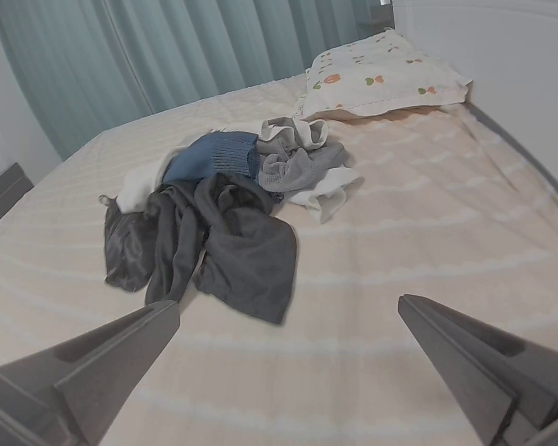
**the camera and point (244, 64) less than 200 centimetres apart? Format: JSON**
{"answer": true}

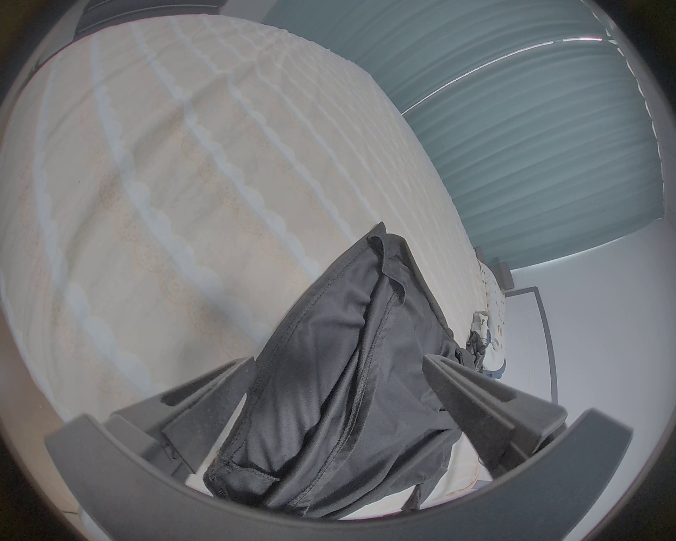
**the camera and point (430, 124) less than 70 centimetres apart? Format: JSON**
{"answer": false}

